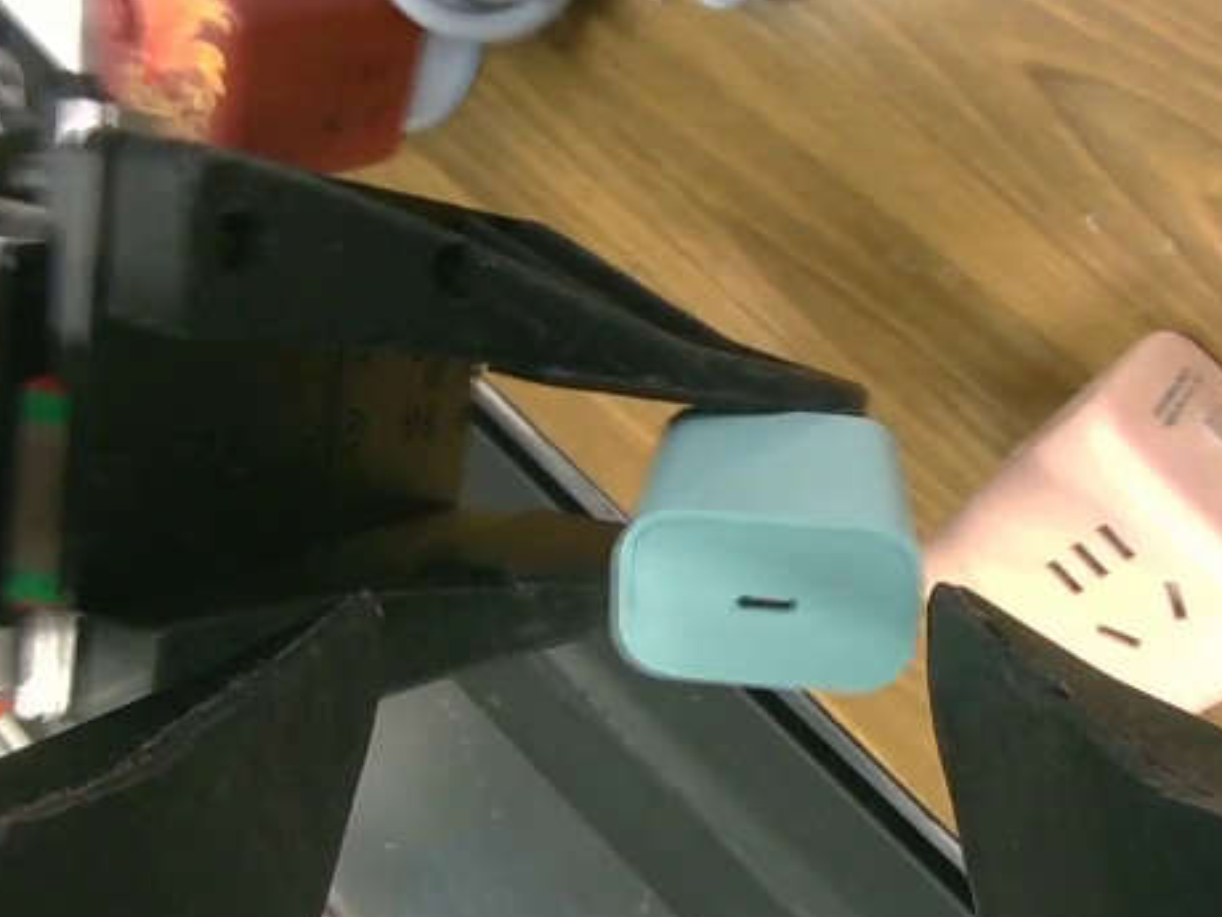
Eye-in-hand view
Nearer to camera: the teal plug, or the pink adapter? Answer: The teal plug
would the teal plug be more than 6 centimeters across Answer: No
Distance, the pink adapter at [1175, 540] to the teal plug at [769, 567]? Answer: Roughly 7.9 centimeters
